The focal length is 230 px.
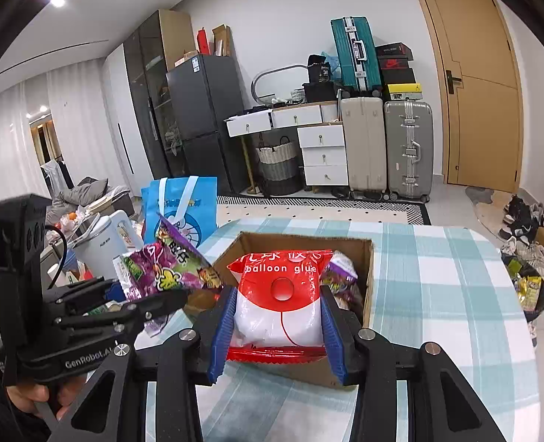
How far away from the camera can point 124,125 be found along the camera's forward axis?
298.5 cm

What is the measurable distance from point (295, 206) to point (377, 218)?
2.600ft

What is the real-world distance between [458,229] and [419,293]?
290 mm

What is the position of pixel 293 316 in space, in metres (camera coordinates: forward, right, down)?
(0.102, 0.010, 0.045)

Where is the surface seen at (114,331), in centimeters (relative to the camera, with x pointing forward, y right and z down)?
(8.8, -8.4, 5.7)

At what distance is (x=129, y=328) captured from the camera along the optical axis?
9.6cm

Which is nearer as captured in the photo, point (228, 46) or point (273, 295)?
point (273, 295)

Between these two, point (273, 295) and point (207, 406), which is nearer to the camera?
point (273, 295)

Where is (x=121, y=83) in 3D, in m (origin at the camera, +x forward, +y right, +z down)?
(2.610, -2.448, -2.295)

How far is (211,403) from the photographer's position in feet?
0.800

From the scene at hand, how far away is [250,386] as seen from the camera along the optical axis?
0.871ft

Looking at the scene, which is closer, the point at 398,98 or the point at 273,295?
the point at 273,295

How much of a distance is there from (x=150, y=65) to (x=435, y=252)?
3657 millimetres

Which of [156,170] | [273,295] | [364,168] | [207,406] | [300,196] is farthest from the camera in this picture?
[156,170]

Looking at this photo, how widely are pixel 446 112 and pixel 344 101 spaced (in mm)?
1225

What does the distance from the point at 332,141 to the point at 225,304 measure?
206.0cm

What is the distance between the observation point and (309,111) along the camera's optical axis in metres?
1.875

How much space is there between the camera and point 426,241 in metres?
0.468

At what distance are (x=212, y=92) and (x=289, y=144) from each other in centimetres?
104.5

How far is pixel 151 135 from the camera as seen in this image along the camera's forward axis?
2932 mm

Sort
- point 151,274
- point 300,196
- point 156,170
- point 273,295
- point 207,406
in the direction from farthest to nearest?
point 156,170 → point 300,196 → point 207,406 → point 151,274 → point 273,295

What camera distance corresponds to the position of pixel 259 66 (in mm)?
2214

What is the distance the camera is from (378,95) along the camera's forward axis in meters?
1.564
